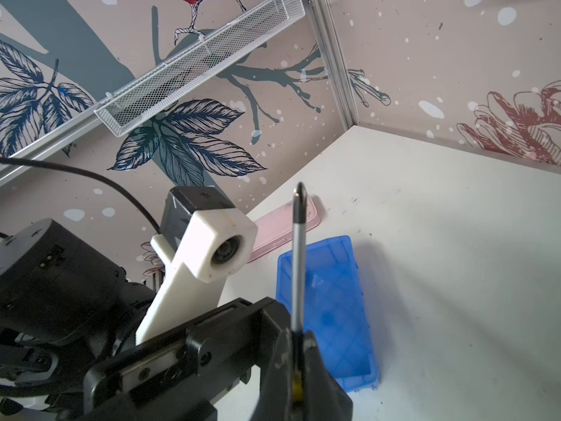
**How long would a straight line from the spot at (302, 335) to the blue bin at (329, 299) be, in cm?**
about 32.5 cm

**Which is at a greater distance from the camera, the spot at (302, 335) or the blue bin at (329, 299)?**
the blue bin at (329, 299)

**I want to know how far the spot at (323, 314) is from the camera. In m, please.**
about 0.381 m

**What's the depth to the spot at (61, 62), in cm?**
about 46.5 cm

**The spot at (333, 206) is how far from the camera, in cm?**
about 53.3 cm

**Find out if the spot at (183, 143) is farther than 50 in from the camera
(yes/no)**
no

